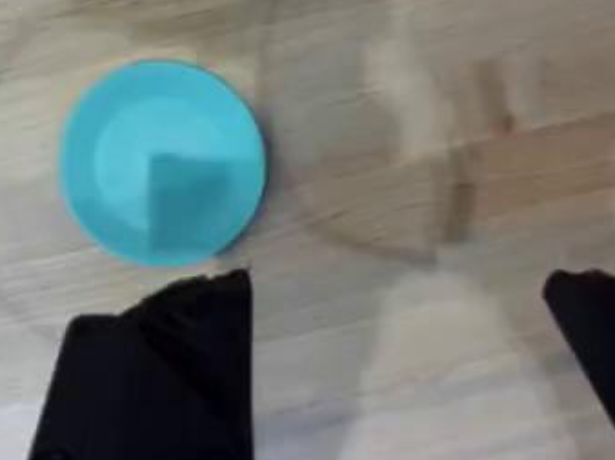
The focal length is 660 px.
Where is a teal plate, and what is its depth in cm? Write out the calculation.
Location: (164, 159)
Edges: (60, 163), (264, 163)
Size in pixels = 264 - 60 = 204 px
Physical size ≈ 11.3 cm
Distance from the camera = focal length * physical size / size in pixels = 660 * 11.3 / 204 = 36.6 cm
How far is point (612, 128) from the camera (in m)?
0.40
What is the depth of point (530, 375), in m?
0.42
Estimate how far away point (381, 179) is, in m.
0.39
